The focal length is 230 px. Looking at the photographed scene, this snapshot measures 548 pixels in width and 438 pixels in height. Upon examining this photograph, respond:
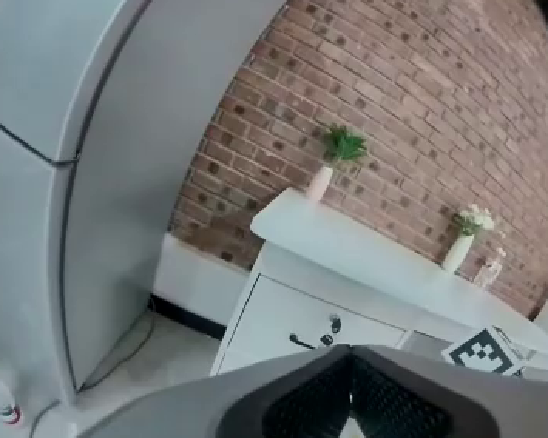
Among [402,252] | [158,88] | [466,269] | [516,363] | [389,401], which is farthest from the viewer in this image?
[466,269]

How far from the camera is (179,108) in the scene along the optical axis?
0.593 meters

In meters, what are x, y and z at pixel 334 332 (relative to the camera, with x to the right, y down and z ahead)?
(0.094, 0.196, 0.363)

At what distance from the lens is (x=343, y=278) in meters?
0.364

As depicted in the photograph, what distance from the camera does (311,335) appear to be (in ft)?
1.306

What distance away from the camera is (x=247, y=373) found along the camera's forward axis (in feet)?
0.268

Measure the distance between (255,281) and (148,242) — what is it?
0.586 meters

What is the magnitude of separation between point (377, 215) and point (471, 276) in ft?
2.189

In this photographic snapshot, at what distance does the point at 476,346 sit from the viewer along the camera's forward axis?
16.4 centimetres

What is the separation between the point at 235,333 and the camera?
1.372 ft

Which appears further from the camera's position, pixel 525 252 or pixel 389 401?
pixel 525 252

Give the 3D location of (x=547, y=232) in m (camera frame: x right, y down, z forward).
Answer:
(1.586, 0.060, 0.759)

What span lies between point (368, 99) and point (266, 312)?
0.819m

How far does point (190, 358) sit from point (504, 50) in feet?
6.554

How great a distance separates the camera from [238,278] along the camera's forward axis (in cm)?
96.2

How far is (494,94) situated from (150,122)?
131.3 cm

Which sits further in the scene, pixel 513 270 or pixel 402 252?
pixel 513 270

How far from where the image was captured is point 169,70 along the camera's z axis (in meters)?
0.457

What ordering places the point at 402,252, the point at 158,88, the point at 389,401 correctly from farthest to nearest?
the point at 402,252
the point at 158,88
the point at 389,401

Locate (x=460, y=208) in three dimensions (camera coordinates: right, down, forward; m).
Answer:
(0.831, -0.057, 0.823)

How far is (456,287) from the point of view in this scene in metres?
0.581

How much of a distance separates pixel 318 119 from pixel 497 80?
35.21 inches

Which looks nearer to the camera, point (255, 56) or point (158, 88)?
point (158, 88)
